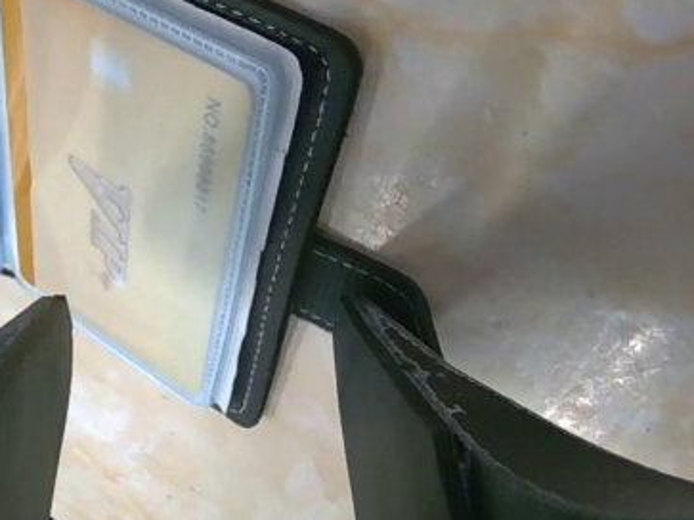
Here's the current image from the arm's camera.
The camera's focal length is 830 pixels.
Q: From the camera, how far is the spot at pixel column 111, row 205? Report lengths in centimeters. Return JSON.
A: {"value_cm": 15.8}
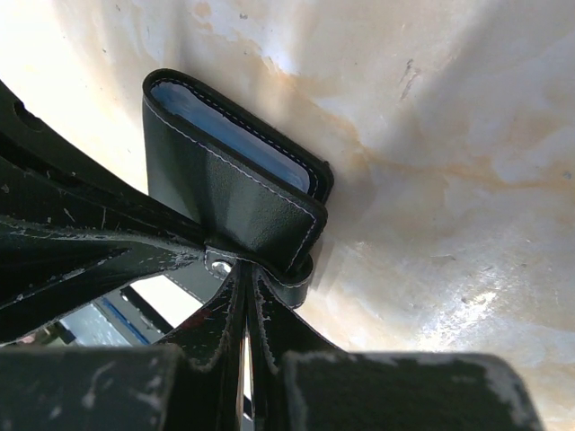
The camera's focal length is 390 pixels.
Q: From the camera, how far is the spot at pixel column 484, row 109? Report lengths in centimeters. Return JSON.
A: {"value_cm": 8.4}
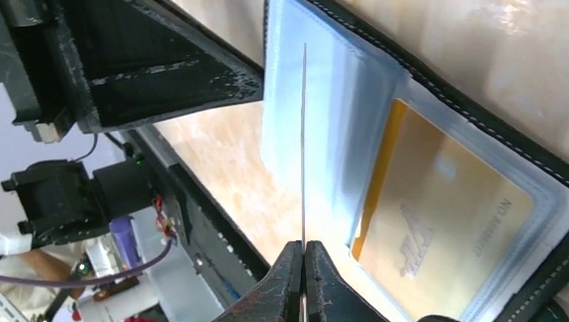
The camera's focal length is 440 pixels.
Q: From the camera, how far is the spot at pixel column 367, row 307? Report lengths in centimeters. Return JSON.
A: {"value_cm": 8.7}
